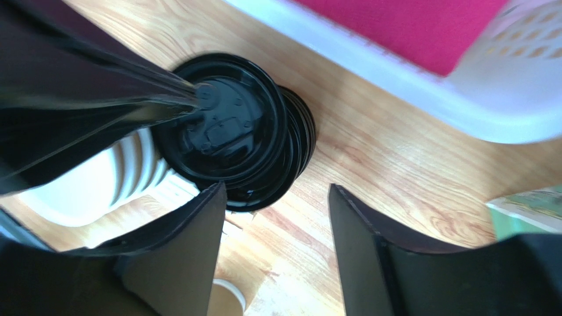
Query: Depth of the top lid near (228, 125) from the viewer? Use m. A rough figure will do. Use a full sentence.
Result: The distance from the camera to the top lid near (228, 125) is 0.20 m.
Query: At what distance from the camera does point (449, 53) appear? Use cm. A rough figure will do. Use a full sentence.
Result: Point (449, 53) appears at a camera distance of 15 cm.
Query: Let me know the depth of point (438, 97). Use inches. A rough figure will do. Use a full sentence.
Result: The estimated depth of point (438, 97) from the camera is 5 in.
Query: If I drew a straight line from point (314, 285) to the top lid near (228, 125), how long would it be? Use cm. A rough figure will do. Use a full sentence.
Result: In the real scene, point (314, 285) and the top lid near (228, 125) are separated by 21 cm, point to point.
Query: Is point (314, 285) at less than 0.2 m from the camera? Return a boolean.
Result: False
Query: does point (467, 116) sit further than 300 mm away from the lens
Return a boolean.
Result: False
